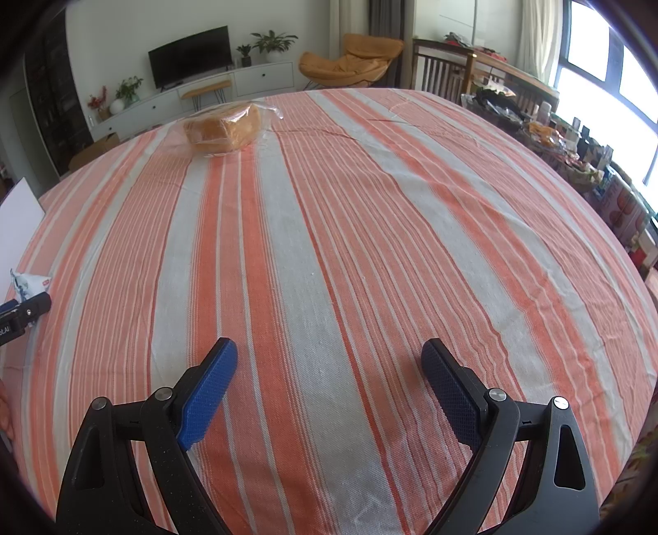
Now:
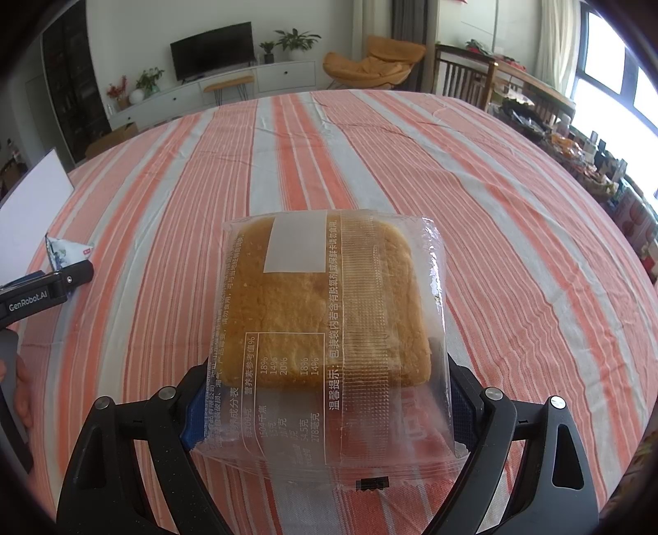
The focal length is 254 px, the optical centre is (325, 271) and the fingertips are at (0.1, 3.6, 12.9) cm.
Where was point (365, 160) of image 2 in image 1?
[292, 170]
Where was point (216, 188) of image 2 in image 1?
[147, 215]
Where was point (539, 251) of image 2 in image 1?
[493, 261]
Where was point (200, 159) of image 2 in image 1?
[143, 183]
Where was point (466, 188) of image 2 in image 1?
[404, 191]
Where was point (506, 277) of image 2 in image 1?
[435, 302]
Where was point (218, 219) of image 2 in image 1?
[142, 250]
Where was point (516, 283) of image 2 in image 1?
[450, 308]
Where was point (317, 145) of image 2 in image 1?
[247, 159]
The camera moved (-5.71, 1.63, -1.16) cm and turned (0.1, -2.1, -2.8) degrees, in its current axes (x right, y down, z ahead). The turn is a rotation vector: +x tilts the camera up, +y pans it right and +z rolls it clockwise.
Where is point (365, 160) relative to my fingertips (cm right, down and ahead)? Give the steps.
Match in image 1: (292, 170)
Lens distortion: too large to triangulate
Depth by eye ≈ 23.0 cm
Right of the camera ≈ 3.9 cm
Down from the camera ≈ -10.9 cm
Offset = (right, down, depth) − fingertips = (3.9, -10.9, 23.0) − (0.1, 3.6, 12.9) = (3.8, -14.5, 10.1) cm
Would closing now pinch that exact spot? no
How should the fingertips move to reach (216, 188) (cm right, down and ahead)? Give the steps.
Match in image 1: (147, 215)
Lens distortion: too large to triangulate
Depth by eye ≈ 20.7 cm
Right of the camera ≈ -9.9 cm
Down from the camera ≈ -7.5 cm
Offset = (right, down, depth) − fingertips = (-9.9, -7.5, 20.7) − (0.1, 3.6, 12.9) = (-10.0, -11.1, 7.8) cm
Would closing now pinch that exact spot? no
